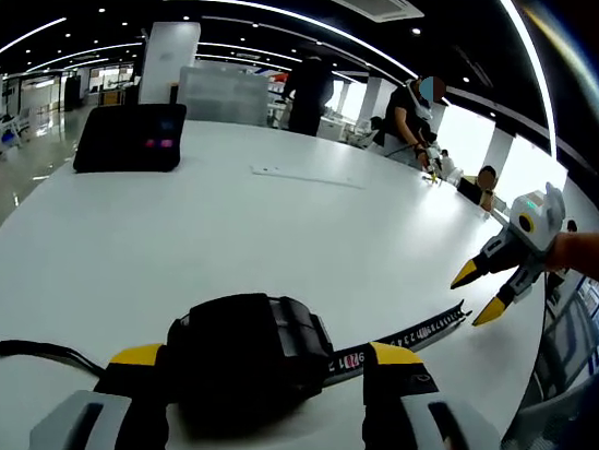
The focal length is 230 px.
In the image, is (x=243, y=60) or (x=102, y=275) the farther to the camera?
(x=243, y=60)

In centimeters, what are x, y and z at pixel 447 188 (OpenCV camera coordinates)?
(102.6, -26.4, 134.1)

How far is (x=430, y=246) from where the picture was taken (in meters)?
0.420

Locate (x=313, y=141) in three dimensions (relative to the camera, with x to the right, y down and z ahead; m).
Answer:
(0.070, -0.380, 1.007)

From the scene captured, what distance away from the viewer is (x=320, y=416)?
4.81 inches

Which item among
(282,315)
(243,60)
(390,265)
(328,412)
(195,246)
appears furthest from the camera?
(243,60)

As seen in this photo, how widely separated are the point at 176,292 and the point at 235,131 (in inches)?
29.55

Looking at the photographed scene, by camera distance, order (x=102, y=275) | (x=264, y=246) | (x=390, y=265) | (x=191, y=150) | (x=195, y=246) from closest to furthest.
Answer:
1. (x=102, y=275)
2. (x=195, y=246)
3. (x=264, y=246)
4. (x=390, y=265)
5. (x=191, y=150)

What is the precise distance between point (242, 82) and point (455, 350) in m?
1.246

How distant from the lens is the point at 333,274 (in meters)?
0.261

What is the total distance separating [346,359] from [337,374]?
0.014 m

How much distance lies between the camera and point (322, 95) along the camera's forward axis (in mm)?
1960

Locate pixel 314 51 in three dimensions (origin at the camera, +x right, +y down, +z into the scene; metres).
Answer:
(0.515, -4.322, 4.589)

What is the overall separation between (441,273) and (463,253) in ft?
0.634

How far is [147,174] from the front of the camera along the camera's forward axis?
349 millimetres

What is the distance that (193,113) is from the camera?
35.53 inches

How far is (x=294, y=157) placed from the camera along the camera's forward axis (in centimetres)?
65.0

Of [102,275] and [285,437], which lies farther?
[102,275]

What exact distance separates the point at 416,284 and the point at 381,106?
6.345m

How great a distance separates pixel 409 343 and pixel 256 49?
21.650 feet

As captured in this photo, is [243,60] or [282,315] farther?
[243,60]

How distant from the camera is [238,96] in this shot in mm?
990

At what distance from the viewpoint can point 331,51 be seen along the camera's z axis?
4494mm
